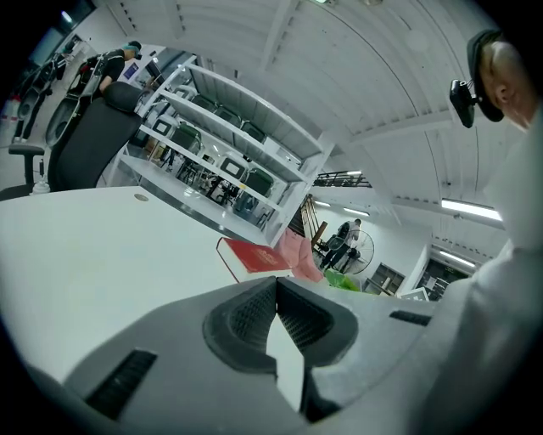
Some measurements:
Question: Checking: how far is pixel <327, 183> from my camera right now? Answer in a sentence.
Answer: Looking through the camera, pixel <327, 183> is about 5.52 metres away.

Question: Give me the range from the camera to pixel <160, 241>. Answer in a sentence.
Answer: The camera depth at pixel <160, 241> is 0.26 metres.

Question: Depth to pixel <369, 287>, please. Answer in a sentence.
Answer: Pixel <369, 287> has a depth from the camera of 2.76 metres.

Question: Guess how far pixel <222, 98> is from the lens. Answer in a sentence.
Answer: Pixel <222, 98> has a depth from the camera of 1.22 metres.

Question: Camera distance of pixel <199, 183>? Answer in a sentence.
Answer: The distance from the camera to pixel <199, 183> is 4.05 metres.

Question: How far back from the lens is pixel <358, 176>? Answer in a sentence.
Answer: In camera coordinates, pixel <358, 176> has a depth of 4.24 metres.

